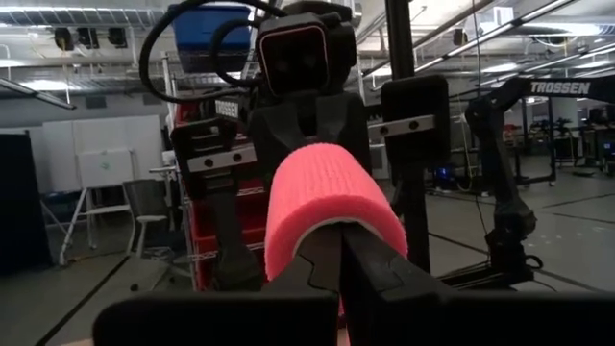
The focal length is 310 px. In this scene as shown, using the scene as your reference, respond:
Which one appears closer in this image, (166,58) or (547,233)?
(166,58)

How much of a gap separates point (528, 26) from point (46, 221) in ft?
23.807

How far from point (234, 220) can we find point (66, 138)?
15.775ft

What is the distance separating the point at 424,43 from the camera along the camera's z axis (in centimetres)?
473.4

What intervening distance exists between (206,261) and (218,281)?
1.452 m

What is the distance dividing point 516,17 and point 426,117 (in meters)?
5.354

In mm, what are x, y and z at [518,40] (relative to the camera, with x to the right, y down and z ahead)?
(3479, -2247, 5123)

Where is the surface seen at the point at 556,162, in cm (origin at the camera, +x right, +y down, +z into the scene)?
(444.0, -23.2, 552.3)

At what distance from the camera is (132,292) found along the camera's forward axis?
2.817 m

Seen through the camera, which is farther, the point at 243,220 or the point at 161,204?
the point at 161,204

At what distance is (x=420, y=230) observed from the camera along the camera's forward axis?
60.7 cm

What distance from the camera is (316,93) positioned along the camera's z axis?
226 mm

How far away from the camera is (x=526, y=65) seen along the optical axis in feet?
17.191

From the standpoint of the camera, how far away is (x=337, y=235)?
0.086m

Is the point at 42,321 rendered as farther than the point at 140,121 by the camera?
No

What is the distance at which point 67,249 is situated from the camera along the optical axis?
4.069 m

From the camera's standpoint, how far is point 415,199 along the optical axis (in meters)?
0.598

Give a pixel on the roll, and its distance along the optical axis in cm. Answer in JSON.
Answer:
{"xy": [331, 208], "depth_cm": 9.1}
